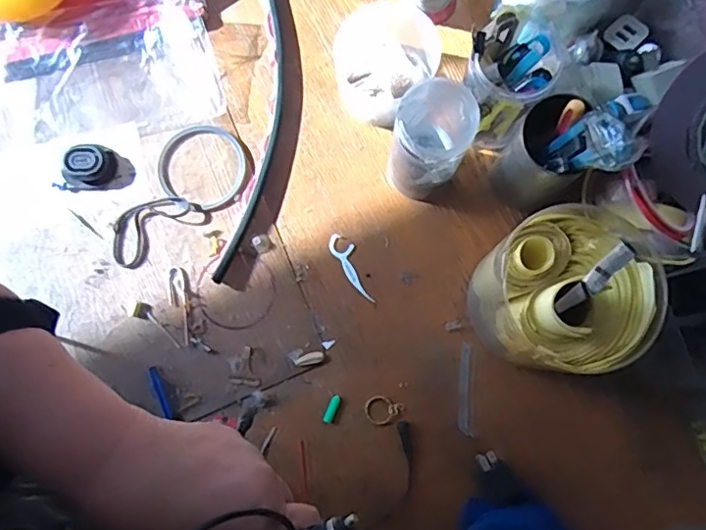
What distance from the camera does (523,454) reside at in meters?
0.51

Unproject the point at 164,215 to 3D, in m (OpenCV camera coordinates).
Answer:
(-0.181, -0.048, 0.546)

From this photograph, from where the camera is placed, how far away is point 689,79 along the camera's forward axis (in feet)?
1.35

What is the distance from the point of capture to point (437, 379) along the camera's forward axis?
1.713ft

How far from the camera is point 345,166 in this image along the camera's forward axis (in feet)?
1.85

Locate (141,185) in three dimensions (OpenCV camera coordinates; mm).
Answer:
(-206, -78, 554)

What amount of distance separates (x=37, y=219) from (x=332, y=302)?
0.30 metres

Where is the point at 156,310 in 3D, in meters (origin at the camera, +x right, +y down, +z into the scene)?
(-0.184, 0.043, 0.533)

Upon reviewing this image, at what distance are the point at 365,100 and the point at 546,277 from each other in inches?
9.58

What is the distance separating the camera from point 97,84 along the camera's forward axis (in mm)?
576

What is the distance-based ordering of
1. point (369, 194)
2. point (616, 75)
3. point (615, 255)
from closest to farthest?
point (615, 255), point (616, 75), point (369, 194)

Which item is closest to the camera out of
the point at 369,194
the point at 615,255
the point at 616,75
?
the point at 615,255

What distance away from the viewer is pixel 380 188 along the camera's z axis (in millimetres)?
555

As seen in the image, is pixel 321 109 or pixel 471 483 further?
pixel 321 109

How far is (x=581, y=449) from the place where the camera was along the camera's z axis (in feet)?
1.65

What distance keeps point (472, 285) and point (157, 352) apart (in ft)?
0.98

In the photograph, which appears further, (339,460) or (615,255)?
(339,460)

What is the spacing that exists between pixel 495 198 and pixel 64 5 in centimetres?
47.0

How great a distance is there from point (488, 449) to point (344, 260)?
0.21 metres

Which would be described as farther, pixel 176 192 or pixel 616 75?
pixel 176 192

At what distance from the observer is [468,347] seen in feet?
1.73

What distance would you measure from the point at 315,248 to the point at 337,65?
0.17 m

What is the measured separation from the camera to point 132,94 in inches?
22.48
